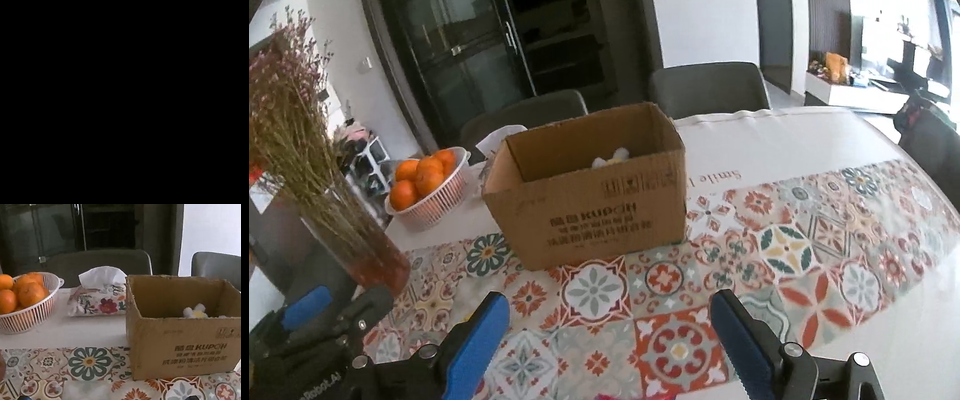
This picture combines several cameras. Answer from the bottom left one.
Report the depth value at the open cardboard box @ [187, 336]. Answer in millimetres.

Roughly 303 millimetres.

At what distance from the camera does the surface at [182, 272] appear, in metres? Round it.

Roughly 1.57 metres.

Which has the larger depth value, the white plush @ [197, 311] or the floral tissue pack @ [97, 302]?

The floral tissue pack is the farther one.

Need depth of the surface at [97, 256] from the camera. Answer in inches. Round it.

Roughly 27 inches from the viewpoint.

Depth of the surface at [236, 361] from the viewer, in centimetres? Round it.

The camera is 35 centimetres from the surface at [236, 361].

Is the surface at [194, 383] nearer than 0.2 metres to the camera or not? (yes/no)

no

